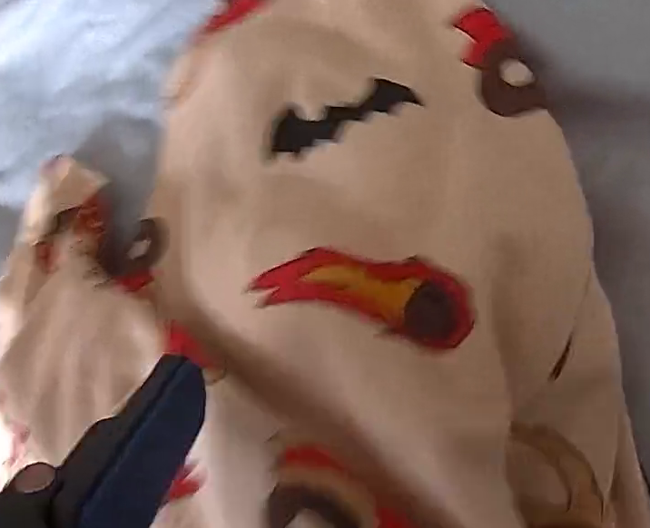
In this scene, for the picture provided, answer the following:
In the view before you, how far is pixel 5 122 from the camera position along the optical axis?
13.15 inches

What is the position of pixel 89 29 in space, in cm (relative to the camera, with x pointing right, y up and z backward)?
(-15.2, 13.8, -30.2)

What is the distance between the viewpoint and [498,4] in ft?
0.594

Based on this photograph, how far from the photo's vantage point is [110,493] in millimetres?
75

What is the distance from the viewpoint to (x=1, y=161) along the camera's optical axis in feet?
1.044

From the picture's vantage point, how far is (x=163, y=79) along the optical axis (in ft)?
0.863

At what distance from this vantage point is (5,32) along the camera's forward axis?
351 millimetres

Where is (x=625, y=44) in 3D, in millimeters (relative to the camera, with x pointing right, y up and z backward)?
(99, 73, -157)

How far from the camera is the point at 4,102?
13.58 inches

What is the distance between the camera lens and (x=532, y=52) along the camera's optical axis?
0.173 metres

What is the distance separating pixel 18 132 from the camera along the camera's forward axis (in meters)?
0.321

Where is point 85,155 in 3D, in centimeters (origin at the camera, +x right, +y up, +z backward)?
(-13.1, 5.4, -27.8)

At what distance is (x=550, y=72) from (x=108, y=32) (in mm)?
252
